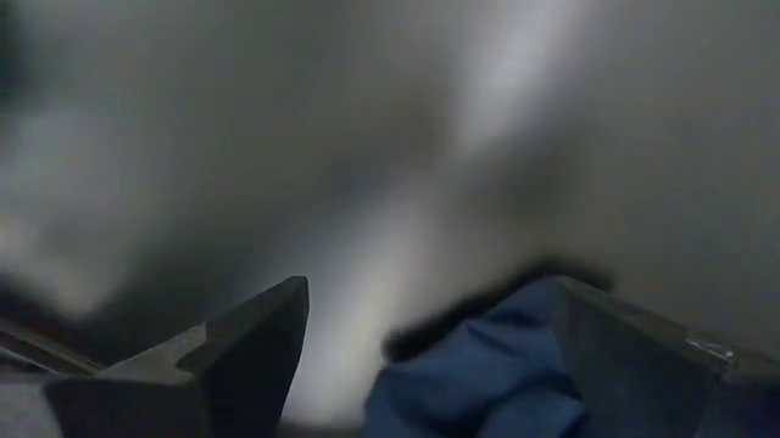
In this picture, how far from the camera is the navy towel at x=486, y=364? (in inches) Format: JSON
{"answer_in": 6.7}
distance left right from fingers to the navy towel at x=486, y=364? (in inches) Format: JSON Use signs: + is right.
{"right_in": 1.2}
